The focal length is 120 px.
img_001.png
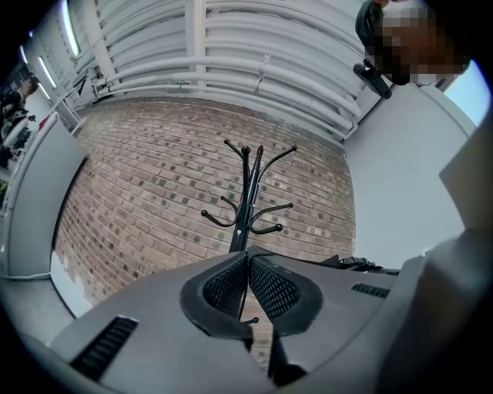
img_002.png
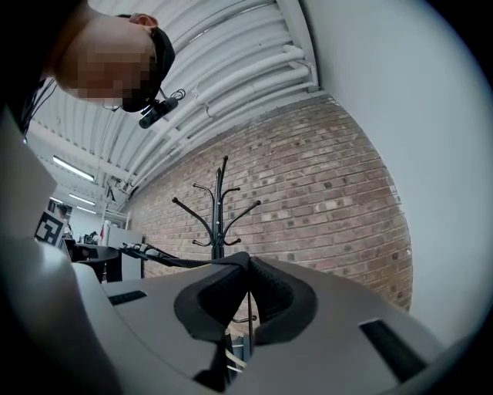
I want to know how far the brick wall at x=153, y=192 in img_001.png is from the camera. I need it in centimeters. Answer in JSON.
{"answer_cm": 61.4}
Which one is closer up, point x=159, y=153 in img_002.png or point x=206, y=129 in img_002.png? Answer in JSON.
{"answer": "point x=206, y=129 in img_002.png"}
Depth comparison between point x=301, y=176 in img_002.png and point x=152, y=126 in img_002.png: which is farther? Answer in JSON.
{"answer": "point x=152, y=126 in img_002.png"}
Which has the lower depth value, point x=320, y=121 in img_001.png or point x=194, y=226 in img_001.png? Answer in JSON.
{"answer": "point x=194, y=226 in img_001.png"}
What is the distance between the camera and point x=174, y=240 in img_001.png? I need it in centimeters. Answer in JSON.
{"answer_cm": 54.5}
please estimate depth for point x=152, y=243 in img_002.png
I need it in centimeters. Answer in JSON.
{"answer_cm": 119.9}
